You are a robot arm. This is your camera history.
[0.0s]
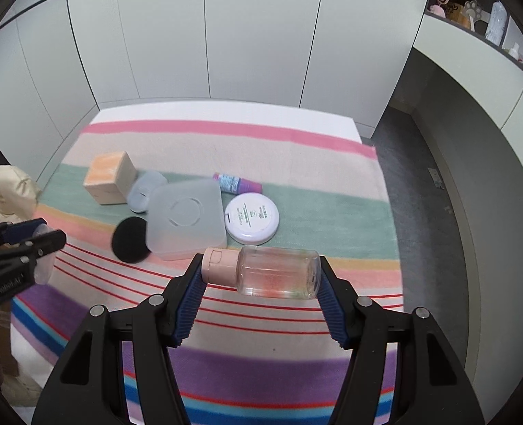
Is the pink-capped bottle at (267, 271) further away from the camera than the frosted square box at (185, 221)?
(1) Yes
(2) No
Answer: 2
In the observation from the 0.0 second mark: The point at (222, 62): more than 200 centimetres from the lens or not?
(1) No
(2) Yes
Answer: 1
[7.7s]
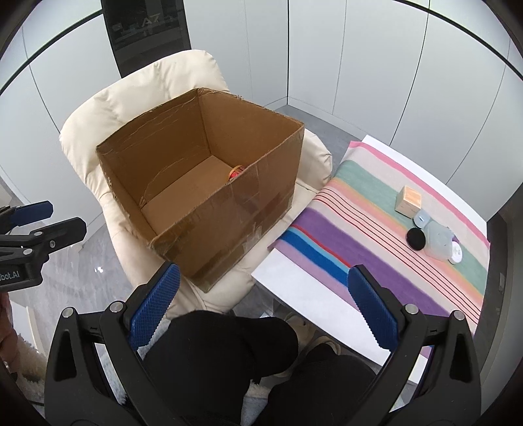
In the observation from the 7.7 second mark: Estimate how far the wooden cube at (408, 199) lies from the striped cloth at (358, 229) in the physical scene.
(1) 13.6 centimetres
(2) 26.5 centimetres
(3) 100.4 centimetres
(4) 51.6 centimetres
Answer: 1
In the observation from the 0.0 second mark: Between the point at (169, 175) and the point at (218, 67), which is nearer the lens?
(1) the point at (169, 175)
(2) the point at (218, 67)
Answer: 1
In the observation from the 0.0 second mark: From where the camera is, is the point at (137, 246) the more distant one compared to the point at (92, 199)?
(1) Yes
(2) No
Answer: 2
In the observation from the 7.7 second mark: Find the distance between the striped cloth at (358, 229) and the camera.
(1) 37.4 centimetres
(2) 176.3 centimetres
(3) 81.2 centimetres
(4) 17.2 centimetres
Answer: 1
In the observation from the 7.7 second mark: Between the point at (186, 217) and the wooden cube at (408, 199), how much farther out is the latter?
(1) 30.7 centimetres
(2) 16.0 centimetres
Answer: 2
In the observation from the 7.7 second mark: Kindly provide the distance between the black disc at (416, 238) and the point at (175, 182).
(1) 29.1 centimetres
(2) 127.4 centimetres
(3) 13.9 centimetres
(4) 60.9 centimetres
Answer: 4
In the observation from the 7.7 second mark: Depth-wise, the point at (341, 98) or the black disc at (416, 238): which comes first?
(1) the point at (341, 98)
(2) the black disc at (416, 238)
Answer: 2
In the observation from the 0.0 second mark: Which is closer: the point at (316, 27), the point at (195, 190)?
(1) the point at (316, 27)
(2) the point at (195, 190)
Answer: 2
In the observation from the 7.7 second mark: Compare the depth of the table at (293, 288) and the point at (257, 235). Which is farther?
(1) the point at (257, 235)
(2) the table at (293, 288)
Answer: 1
